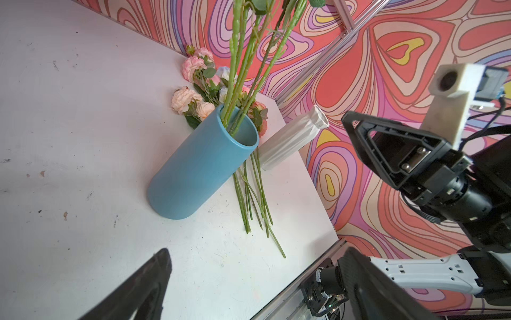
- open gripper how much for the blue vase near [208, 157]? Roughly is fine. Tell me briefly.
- Around 0.08 meters across.
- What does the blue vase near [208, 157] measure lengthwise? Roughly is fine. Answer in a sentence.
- It's 0.22 meters long.
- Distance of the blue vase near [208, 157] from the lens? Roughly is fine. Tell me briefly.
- Close to 0.23 meters.
